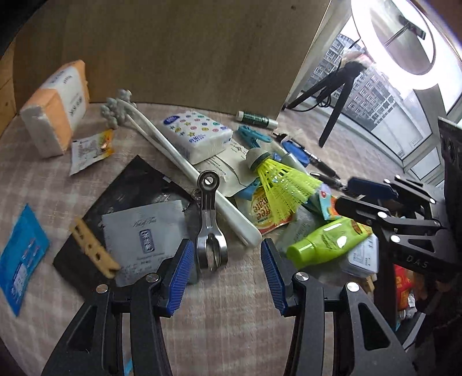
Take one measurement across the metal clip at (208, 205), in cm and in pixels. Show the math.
Real span: about 8.2 cm
Edges: (206, 170), (212, 270)
Span in pixels = sqrt((212 - 206)^2 + (270 - 170)^2) = 100 px
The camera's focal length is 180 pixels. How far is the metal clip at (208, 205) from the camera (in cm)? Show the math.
Distance = focal length * real span / span in pixels = 180 * 8.2 / 100 = 14.8 cm
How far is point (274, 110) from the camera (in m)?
0.261
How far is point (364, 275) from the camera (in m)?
0.171
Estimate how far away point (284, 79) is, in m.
0.218
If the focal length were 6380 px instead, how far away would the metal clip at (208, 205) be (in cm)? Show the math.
Distance = focal length * real span / span in pixels = 6380 * 8.2 / 100 = 523.2 cm
